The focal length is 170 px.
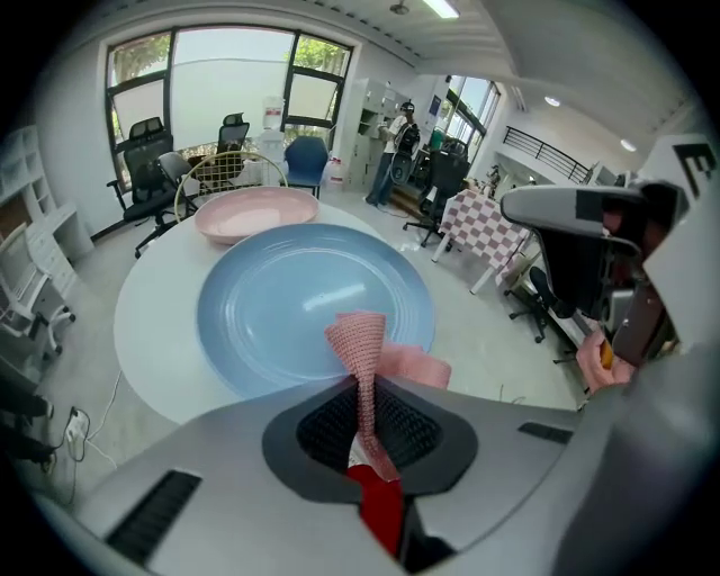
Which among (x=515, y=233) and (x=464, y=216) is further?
(x=464, y=216)

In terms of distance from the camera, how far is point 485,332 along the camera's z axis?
119.7 cm

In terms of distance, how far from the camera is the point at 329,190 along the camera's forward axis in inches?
97.76

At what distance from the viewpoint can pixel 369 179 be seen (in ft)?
8.765

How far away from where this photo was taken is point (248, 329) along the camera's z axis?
0.164m

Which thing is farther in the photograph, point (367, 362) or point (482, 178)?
point (482, 178)

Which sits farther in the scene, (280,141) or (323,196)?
(323,196)

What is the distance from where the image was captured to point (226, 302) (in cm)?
16.3

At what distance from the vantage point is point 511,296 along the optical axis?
5.399ft

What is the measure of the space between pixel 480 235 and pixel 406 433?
1.600m

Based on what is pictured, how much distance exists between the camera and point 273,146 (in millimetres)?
1618

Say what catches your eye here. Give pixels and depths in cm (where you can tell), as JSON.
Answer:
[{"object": "pink cloth", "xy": [366, 352], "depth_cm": 9.3}, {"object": "blue plate", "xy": [305, 305]}]

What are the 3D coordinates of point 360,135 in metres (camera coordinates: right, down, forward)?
(-0.033, -2.338, 2.031)

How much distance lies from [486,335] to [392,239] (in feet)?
4.333

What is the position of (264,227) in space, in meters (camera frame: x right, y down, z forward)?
(-0.192, -0.124, 0.296)

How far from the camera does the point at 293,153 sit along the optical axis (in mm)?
1333

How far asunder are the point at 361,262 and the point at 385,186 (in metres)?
2.554

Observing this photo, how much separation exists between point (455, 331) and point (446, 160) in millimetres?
1562
